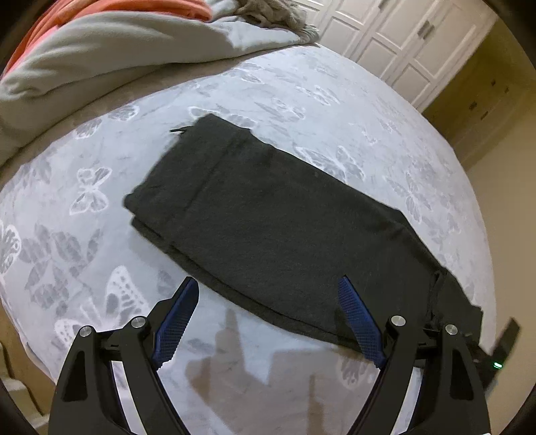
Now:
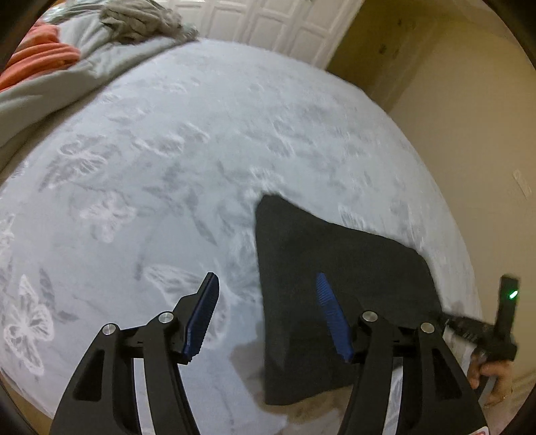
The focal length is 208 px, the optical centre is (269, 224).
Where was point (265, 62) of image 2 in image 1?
[382, 94]
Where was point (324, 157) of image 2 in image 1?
[437, 226]
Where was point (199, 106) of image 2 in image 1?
[347, 131]
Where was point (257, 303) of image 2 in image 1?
hidden
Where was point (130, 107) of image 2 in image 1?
[277, 98]
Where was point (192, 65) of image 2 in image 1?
[324, 74]
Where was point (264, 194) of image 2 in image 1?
hidden
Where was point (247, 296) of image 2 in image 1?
hidden
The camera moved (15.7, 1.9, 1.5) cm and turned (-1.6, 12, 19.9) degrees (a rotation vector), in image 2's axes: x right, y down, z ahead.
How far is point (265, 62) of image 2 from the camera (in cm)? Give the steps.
Match in image 1: (382, 94)
Lens distortion: too large to triangulate
Depth ≈ 78.0 cm
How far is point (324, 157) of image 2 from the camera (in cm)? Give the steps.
Match in image 1: (437, 226)
Lens distortion: too large to triangulate
Depth ≈ 40.0 cm
